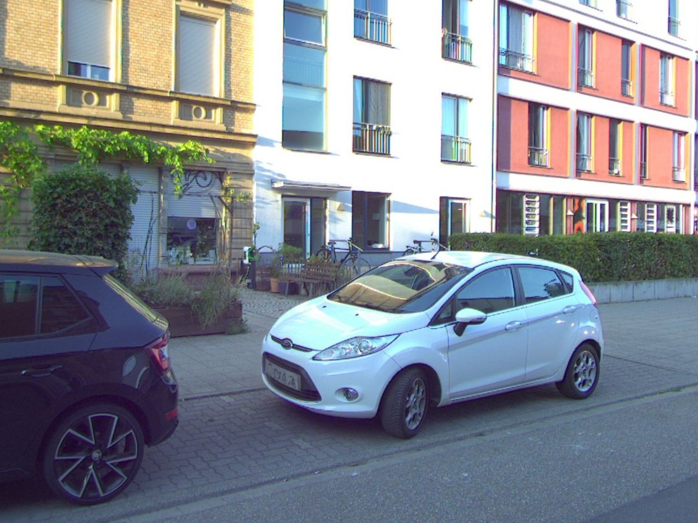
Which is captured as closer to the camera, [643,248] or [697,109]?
[643,248]

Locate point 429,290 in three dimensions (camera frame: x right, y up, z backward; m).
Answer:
(0.77, -0.27, -5.99)

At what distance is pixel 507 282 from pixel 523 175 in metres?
19.3

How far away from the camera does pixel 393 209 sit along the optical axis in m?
20.2

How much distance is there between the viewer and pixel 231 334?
342 inches

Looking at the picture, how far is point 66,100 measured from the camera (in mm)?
13713

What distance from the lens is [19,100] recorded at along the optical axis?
13022 mm

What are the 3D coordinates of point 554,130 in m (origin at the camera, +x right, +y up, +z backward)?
(8.36, 5.22, -25.55)

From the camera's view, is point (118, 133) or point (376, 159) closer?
point (118, 133)

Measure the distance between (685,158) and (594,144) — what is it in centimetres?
794

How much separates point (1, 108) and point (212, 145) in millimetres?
5391

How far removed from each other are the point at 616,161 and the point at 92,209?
26134 mm

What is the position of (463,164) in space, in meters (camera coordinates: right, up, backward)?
(4.08, 3.38, -22.12)

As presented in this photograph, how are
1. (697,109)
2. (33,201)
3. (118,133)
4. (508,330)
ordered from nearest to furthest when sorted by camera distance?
(508,330) < (33,201) < (118,133) < (697,109)

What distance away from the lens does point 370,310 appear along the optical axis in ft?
17.6

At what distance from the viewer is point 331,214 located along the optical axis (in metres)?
18.6

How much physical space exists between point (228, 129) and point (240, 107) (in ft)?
2.84

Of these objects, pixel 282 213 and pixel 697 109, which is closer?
pixel 282 213

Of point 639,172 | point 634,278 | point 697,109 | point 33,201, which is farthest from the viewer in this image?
point 697,109

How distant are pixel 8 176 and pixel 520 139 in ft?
61.0

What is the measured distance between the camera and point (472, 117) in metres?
22.3

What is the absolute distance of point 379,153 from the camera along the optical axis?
1969 centimetres

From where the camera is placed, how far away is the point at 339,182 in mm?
17900
